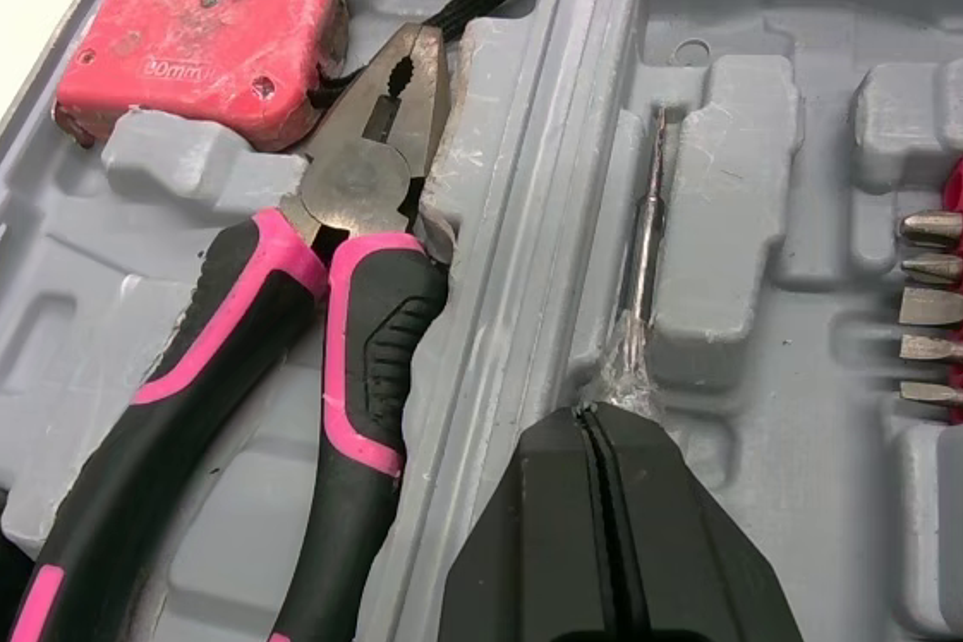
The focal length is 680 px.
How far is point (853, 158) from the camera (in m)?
0.119
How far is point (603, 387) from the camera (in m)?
0.110
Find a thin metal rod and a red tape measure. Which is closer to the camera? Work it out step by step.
Thin metal rod: pixel (644, 232), depth ~ 12.0 cm
Red tape measure: pixel (206, 45), depth ~ 14.9 cm
Depths: 12.0 < 14.9
Closer to the camera: thin metal rod
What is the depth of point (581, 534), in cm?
6.7
